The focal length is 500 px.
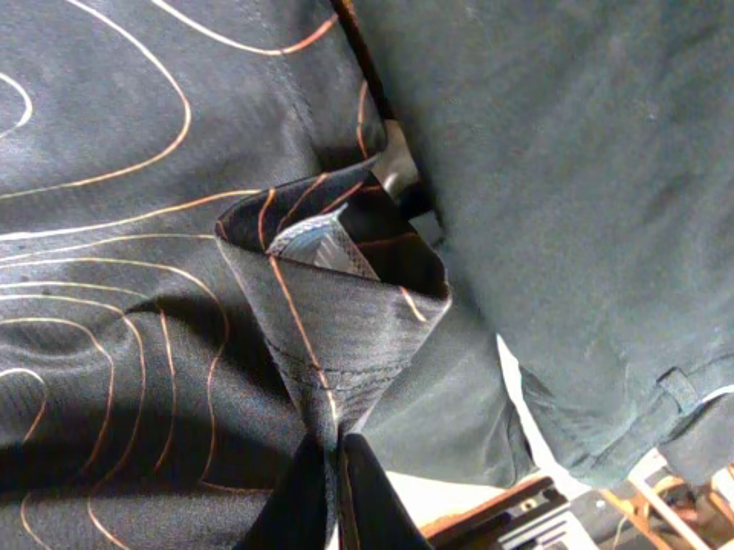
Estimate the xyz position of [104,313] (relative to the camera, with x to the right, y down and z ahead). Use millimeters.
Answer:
(-76, 11, 138)

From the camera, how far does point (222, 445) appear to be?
0.161 m

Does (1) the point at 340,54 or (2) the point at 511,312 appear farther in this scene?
(2) the point at 511,312

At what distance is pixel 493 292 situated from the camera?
13.6 cm

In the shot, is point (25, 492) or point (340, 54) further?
point (25, 492)

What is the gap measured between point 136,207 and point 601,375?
178 mm

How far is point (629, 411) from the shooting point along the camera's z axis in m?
0.239

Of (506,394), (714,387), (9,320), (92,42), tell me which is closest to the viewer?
(92,42)

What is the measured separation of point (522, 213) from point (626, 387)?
0.466 ft

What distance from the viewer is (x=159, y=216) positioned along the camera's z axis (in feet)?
0.413

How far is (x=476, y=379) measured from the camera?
0.204 metres

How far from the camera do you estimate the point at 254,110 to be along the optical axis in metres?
0.122

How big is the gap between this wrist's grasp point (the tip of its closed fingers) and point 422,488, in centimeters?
19.5

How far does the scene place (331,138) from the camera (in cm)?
12.8

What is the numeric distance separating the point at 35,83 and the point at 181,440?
4.42 inches

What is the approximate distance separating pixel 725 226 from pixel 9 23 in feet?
0.704

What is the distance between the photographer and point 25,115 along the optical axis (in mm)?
103

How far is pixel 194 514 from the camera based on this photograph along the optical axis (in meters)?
0.158

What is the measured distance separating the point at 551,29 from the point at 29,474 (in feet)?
0.629

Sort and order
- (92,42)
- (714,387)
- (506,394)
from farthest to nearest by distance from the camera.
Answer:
1. (714,387)
2. (506,394)
3. (92,42)

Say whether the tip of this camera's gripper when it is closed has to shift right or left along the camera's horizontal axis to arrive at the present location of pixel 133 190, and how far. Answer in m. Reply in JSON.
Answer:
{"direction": "left", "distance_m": 0.051}

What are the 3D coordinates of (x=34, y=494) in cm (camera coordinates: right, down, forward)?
(-10.8, 7.1, 15.2)

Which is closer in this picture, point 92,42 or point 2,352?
point 92,42

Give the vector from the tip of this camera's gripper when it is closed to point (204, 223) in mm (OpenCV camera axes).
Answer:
(-37, -49, 38)

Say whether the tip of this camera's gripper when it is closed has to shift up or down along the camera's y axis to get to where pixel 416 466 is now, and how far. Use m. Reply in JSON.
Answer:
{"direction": "down", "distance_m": 0.057}

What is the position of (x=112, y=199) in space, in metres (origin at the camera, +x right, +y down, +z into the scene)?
(-0.063, -0.019, 0.119)
